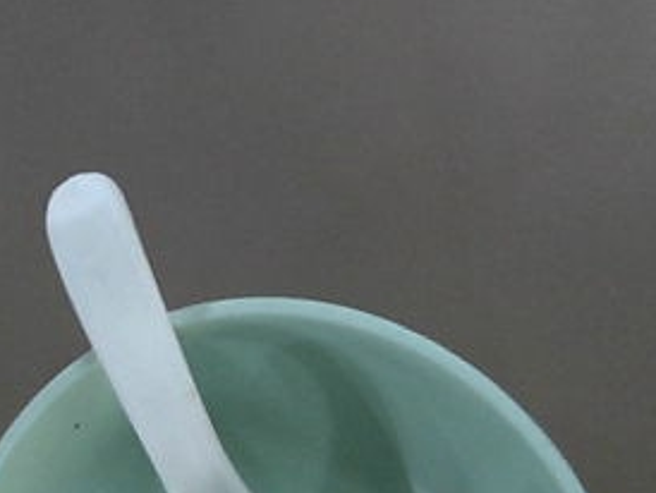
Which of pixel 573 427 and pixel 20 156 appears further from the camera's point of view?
pixel 20 156

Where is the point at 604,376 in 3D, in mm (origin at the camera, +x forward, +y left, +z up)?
(259, -62, -30)

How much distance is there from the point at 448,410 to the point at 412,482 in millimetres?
34

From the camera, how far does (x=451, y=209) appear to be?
269 mm

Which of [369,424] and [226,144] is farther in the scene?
[226,144]

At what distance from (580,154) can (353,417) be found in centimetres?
8.2

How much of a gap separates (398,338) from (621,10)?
0.357 ft

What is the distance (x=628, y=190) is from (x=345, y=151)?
66 mm

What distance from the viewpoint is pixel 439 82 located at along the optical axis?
27.4cm

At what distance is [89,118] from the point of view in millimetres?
286

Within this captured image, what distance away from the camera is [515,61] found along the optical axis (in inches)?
10.70

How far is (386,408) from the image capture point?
0.24m

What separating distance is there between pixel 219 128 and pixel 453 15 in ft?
0.21

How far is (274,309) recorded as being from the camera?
0.705ft

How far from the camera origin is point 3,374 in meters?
0.28

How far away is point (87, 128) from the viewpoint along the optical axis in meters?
0.29

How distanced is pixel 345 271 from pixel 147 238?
0.05 metres

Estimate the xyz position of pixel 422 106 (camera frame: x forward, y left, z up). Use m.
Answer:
(0.273, -0.023, 0.034)

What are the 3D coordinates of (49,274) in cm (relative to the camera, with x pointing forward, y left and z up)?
(28.2, 7.2, -0.7)

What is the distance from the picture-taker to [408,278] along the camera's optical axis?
26.8 centimetres
